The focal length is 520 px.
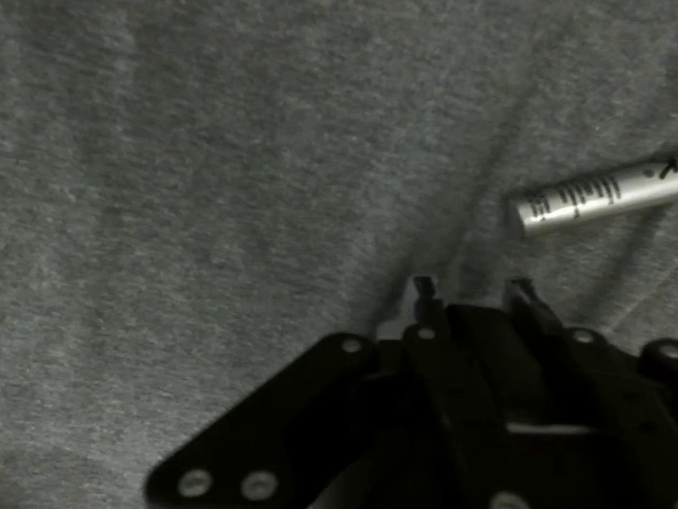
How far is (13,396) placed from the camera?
19.9 cm

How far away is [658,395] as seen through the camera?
3.79 inches

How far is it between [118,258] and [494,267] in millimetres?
130

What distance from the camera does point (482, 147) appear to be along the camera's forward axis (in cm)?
16.9

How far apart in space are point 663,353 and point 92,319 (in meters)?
0.176

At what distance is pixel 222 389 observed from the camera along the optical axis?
0.663ft

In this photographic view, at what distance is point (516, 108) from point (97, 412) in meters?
0.187

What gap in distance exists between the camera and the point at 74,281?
0.182 metres

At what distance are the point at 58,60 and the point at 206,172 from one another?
4.9 centimetres

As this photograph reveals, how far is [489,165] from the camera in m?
0.172

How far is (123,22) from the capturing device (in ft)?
0.499

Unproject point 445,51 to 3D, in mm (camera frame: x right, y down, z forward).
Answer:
(33, -62, 157)

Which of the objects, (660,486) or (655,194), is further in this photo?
(655,194)

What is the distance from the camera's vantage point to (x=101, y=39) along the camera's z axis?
0.154 m

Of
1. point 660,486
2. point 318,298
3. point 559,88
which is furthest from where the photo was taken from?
point 318,298

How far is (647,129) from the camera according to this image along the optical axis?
16.8 cm

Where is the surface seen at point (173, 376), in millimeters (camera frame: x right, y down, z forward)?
(-61, 45, 199)

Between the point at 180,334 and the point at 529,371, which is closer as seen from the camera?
the point at 529,371

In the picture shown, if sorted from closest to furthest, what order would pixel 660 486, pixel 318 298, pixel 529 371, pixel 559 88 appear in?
pixel 660 486, pixel 529 371, pixel 559 88, pixel 318 298

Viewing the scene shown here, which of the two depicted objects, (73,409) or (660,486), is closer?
(660,486)

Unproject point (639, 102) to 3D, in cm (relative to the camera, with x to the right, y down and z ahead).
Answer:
(10.0, -5.0, 16.5)

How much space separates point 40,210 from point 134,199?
1.14 inches

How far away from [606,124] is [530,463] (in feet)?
0.424
